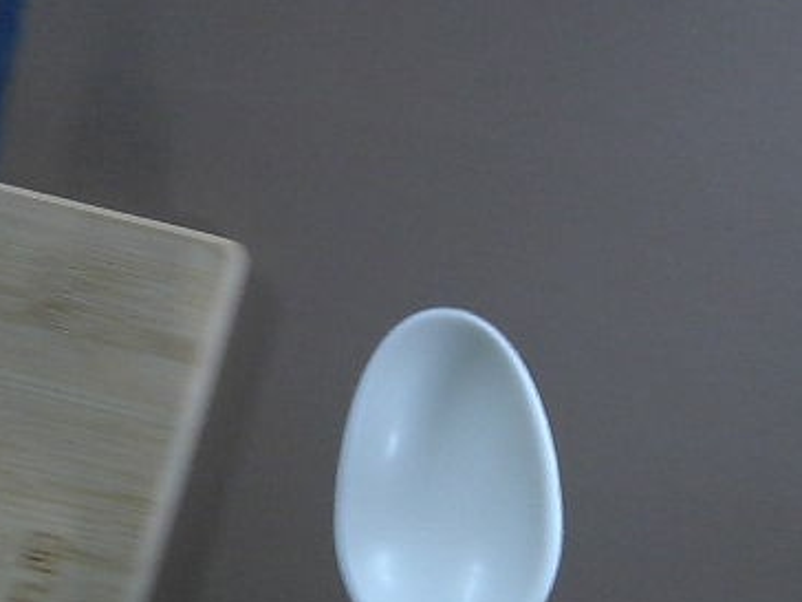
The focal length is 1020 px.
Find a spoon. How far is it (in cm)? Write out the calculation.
Location: (448, 514)
Endpoints: (347, 585), (549, 585)
Apparent size = 549 - 347 = 202 px
Real size ≈ 3.3 cm
Depth = focal length × real size / apparent size = 1020 × 3.3 / 202 = 16.7 cm
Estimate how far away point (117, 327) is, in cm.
27.5
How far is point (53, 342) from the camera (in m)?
0.274
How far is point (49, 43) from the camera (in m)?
0.288
